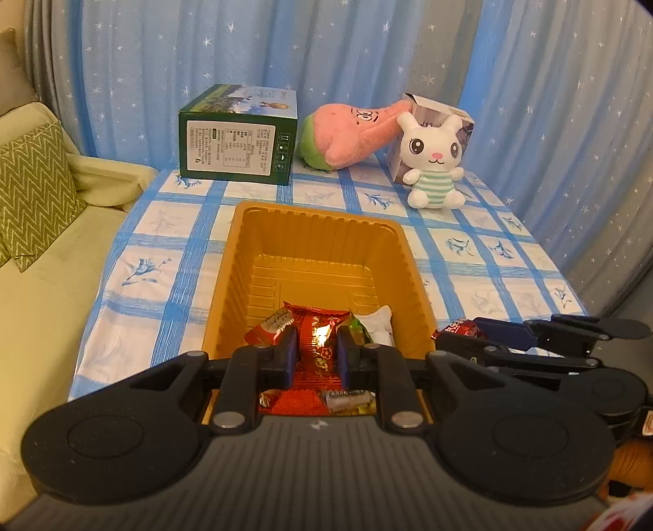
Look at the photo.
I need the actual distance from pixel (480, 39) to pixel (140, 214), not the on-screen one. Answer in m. Around 0.892 m, point to point.
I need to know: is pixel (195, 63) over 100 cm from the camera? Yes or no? no
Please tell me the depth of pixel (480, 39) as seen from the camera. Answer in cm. Around 56.8 cm.
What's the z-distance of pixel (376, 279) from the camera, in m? 0.394 m from the camera.
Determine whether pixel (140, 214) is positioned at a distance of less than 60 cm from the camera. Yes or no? yes
